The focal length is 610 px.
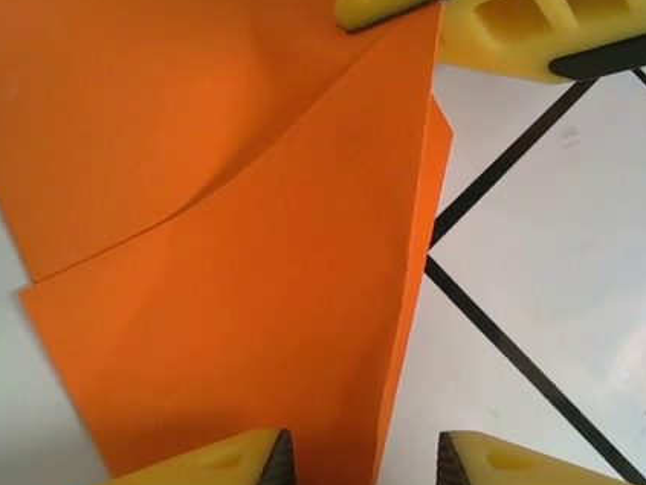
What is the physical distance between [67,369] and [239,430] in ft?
0.10

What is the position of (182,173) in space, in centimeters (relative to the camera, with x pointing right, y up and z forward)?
(-2.7, 1.4, 12.0)

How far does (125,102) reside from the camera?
0.12 m

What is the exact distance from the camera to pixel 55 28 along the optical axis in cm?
12.4

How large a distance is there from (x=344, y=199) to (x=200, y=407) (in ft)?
0.15

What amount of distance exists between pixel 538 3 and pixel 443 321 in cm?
6.5

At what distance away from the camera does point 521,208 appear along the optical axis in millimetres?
142

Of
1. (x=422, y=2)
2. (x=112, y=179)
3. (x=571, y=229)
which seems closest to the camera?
(x=422, y=2)

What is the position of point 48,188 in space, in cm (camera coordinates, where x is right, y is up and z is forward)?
(-5.0, 1.0, 11.3)

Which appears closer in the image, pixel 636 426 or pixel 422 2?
pixel 422 2

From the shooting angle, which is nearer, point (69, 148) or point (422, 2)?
point (422, 2)

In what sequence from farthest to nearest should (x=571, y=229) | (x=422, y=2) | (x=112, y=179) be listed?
(x=571, y=229) > (x=112, y=179) > (x=422, y=2)

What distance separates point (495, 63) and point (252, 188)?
1.98 inches

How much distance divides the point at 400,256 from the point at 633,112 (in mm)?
100

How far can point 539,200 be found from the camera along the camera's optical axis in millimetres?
145

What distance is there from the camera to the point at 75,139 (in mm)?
117

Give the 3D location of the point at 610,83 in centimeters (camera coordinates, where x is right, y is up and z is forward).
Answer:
(8.3, 4.6, 16.8)

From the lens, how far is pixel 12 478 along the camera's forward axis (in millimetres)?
96

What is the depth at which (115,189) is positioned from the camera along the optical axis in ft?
0.38

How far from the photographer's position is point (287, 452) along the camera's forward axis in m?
0.09

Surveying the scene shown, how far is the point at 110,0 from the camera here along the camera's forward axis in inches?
5.09

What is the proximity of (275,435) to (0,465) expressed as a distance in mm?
45
